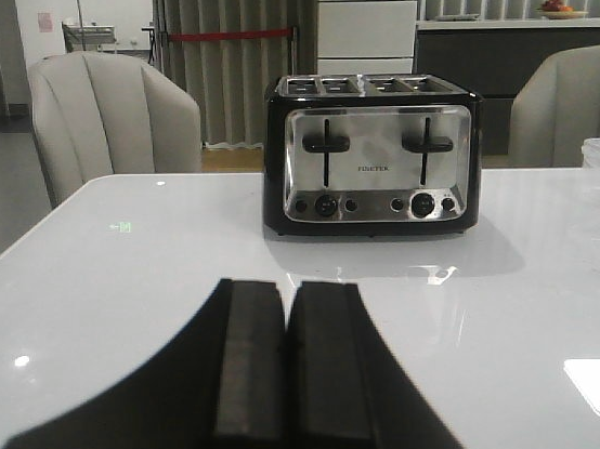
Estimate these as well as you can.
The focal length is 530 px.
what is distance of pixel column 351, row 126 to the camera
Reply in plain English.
From the lens, pixel column 351, row 126 is about 60.1 cm away.
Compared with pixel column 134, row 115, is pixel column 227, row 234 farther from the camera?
No.
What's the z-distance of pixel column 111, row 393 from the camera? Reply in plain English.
Pixel column 111, row 393 has a depth from the camera of 7.4 cm.
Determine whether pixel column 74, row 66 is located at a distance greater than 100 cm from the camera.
Yes.
